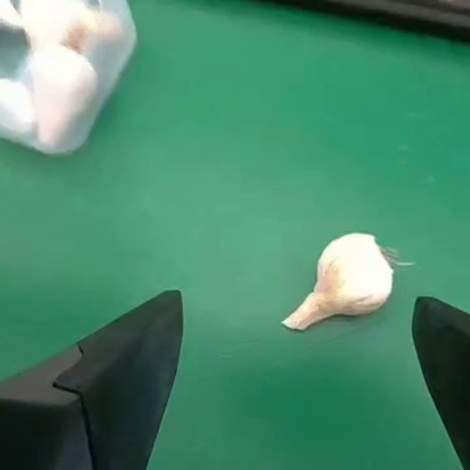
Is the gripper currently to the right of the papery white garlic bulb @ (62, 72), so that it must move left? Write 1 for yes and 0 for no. 1
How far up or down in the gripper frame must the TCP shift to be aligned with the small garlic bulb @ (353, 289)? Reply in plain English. The gripper's vertical error to the small garlic bulb @ (353, 289), expressed in its own frame, is 5.1 centimetres down.
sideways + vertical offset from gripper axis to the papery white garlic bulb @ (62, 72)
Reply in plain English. The alignment correction needed for the papery white garlic bulb @ (62, 72) in the gripper's frame is 14.1 centimetres to the left and 6.1 centimetres up.
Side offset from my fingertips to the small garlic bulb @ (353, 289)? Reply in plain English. 3.9 centimetres to the right to line up with the small garlic bulb @ (353, 289).
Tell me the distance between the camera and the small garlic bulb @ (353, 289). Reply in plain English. 23.1 centimetres or so.
